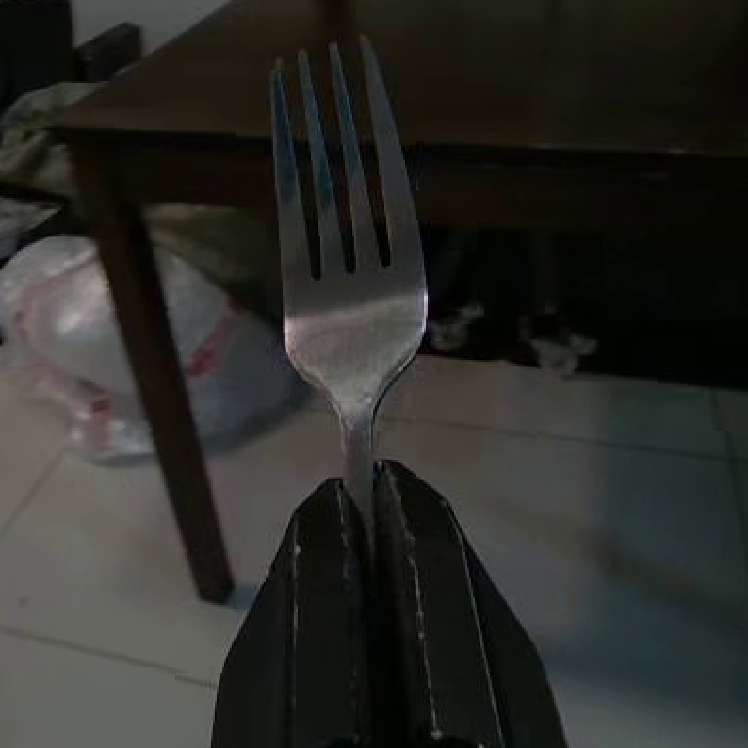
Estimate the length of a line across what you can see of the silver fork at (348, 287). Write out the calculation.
True size ≈ 2.3 cm
Endpoints: (284, 292), (425, 283)
Size in the image = √((425 − 284)² + (292 − 283)²) = 141 px
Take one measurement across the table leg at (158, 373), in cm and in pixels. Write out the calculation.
True size ≈ 4.6 cm
Endpoints: (136, 380), (180, 367)
Size in the image = √((180 − 136)² + (380 − 367)²) = 46 px
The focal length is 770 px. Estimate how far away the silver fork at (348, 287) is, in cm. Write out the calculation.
Distance = focal length × true size / size in the image = 770 × 2.3 / 141 = 12.6 cm
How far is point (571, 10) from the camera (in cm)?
78.2
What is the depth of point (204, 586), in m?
1.02
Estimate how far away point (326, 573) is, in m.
0.08
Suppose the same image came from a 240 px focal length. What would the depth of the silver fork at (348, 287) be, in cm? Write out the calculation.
Distance = focal length × true size / size in the image = 240 × 2.3 / 141 = 3.9 cm
